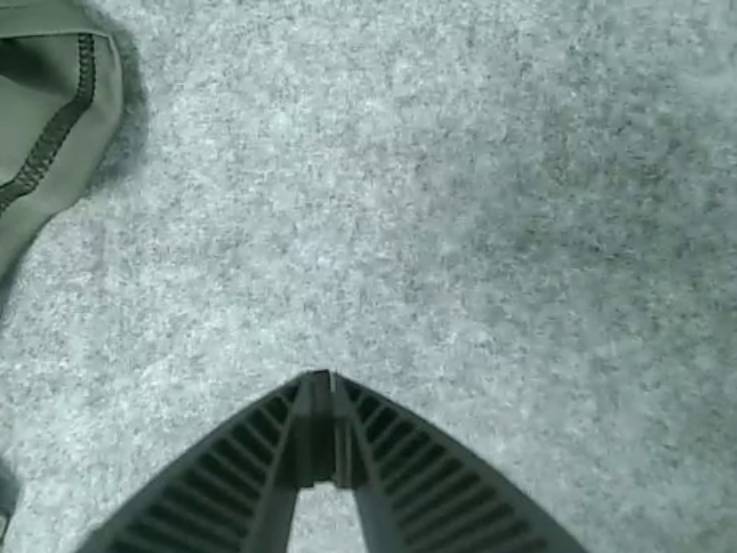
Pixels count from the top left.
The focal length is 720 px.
How far is pixel <539, 285> from pixel <491, 261>, in centimetres? Format: JSON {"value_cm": 1.6}
need distance pixel <149, 3> to pixel <80, 269>
(Unit: centimetres) Format: JSON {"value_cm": 8.7}
Looking at this photo, what's the depth of pixel <80, 269>, in centimetres? Format: JSON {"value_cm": 23.4}
